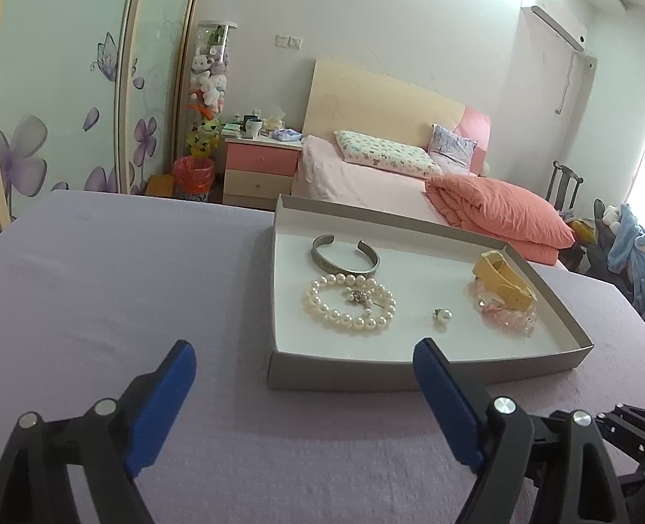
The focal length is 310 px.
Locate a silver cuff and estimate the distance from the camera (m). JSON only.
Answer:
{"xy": [347, 255], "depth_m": 0.311}

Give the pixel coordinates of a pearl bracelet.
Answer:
(350,305)

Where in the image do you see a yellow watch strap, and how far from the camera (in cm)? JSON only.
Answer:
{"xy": [505, 280], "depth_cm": 27.8}

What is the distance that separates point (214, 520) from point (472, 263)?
38.3 cm

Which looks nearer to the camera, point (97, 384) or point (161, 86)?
point (97, 384)

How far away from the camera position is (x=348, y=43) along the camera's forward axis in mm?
1703

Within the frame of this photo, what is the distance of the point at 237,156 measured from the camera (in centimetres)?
173.3

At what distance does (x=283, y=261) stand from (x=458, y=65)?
2435 millimetres

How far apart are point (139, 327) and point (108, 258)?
0.09 meters

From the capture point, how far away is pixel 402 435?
0.16 m

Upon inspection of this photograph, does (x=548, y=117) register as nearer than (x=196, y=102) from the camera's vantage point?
No

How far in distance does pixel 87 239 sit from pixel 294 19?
206.1 centimetres

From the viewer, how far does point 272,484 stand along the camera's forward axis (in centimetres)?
12.2

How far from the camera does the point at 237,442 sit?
0.451 feet

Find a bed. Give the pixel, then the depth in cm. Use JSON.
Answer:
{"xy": [382, 176], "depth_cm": 162.2}

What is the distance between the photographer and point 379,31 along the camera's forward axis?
166.8cm

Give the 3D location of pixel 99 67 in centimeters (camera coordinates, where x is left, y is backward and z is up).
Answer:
(81.0, -73.7, 72.7)

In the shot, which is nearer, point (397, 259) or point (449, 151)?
point (397, 259)

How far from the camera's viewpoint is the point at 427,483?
0.14 m

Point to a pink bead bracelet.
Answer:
(507, 320)

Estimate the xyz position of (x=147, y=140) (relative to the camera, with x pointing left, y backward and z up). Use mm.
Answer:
(950, -1396, 671)

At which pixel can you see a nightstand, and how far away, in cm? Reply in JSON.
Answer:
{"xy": [259, 162], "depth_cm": 177.6}

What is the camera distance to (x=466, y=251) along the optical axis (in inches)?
14.77
